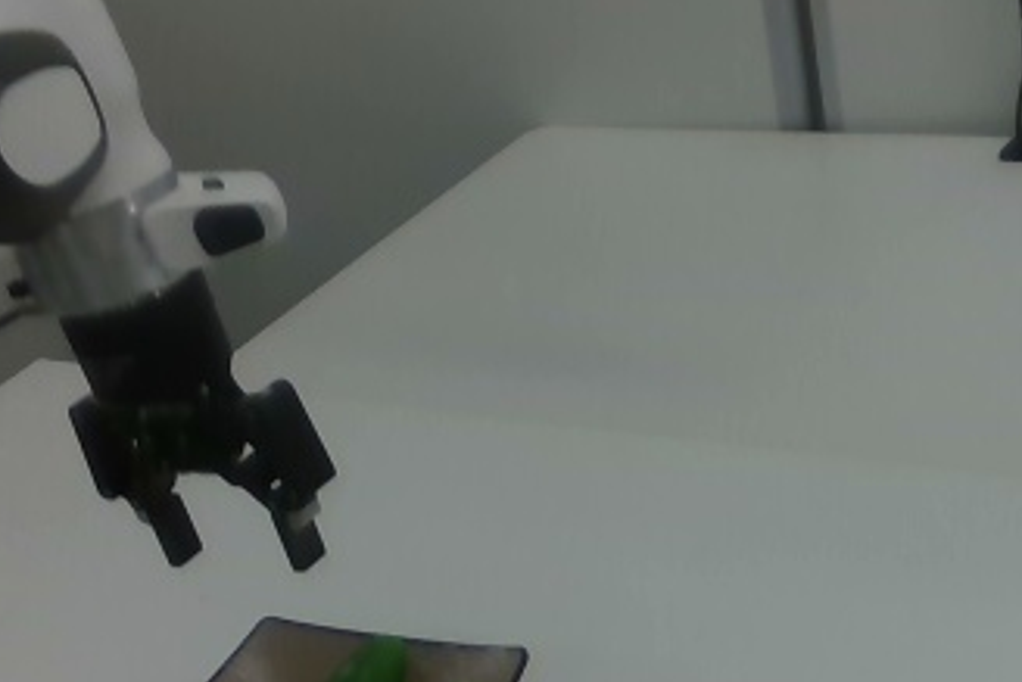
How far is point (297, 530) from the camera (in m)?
0.987
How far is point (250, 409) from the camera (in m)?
0.943
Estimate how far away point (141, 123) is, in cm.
91.5
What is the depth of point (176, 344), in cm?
93.8
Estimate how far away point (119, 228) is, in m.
0.901
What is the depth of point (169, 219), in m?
0.911
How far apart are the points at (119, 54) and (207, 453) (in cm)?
20.1
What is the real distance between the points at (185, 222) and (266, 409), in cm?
9.9
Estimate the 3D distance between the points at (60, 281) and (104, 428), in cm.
12.4
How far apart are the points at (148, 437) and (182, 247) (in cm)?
11.5
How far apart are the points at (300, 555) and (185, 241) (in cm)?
17.7
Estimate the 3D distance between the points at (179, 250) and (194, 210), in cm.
2.1
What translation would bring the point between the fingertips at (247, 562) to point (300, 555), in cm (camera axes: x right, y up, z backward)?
3.6, 0.4, 3.7
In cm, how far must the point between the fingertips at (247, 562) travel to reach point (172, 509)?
5.3
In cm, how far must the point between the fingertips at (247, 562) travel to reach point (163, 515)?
5.4
